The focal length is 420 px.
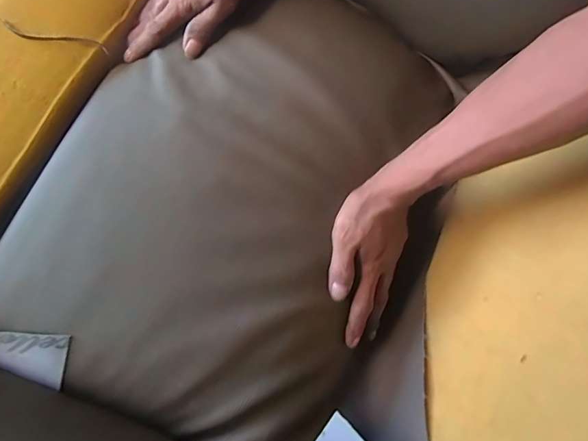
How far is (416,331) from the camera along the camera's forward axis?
485mm

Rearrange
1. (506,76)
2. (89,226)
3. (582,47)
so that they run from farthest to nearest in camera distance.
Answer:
(89,226)
(506,76)
(582,47)

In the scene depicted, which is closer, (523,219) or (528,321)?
(528,321)

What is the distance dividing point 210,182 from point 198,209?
2.9cm

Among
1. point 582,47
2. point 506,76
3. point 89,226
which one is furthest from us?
point 89,226

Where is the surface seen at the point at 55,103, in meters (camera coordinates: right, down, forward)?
(-0.230, -0.113, 0.385)

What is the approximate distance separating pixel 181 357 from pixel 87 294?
101 millimetres

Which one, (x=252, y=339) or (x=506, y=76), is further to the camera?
(x=252, y=339)

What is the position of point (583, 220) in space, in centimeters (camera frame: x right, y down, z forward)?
(27.5, -0.2, 40.8)

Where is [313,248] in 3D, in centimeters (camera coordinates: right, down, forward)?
(1.9, 2.7, 42.5)

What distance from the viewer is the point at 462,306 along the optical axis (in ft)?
1.500

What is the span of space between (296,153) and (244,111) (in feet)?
0.224

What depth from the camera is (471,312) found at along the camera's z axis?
0.447 metres

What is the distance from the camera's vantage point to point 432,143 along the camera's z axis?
1.244 feet

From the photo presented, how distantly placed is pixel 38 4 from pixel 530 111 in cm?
44.9

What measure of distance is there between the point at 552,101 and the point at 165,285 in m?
0.351

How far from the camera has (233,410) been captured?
39.7cm

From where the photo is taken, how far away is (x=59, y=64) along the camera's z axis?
1.254ft

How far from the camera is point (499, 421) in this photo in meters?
0.394

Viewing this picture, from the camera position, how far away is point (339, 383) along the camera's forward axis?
0.446m

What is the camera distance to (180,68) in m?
0.413

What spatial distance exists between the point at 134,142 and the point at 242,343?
21.5cm
